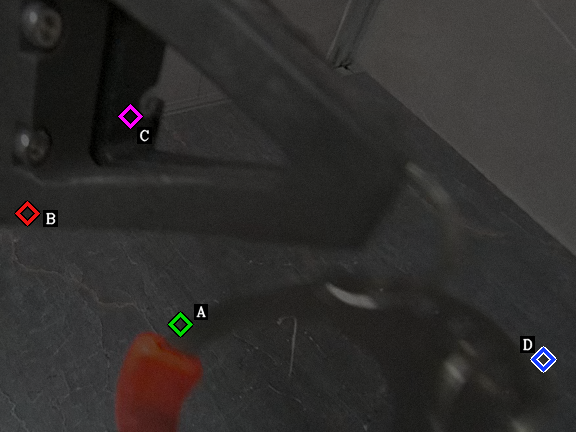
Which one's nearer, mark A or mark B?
mark B
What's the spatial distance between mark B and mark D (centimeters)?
59.3 centimetres
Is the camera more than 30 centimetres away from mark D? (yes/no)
yes
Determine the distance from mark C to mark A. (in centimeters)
38.4 centimetres
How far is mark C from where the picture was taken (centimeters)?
10.2 centimetres
